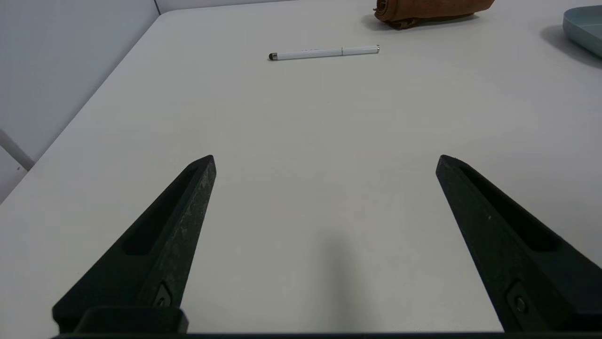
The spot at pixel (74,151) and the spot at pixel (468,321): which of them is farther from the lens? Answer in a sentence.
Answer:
Of the spot at pixel (74,151) and the spot at pixel (468,321), the more remote from the camera is the spot at pixel (74,151).
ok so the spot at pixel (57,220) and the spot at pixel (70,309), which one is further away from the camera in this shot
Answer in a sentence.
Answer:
Of the spot at pixel (57,220) and the spot at pixel (70,309), the more distant from the viewpoint is the spot at pixel (57,220).
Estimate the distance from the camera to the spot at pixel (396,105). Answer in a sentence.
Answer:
From where the picture was taken, the spot at pixel (396,105) is about 30.4 cm away.
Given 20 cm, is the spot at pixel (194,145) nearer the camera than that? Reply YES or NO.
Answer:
NO
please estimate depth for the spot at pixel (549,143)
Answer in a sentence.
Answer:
Looking through the camera, the spot at pixel (549,143) is about 25.0 cm away.
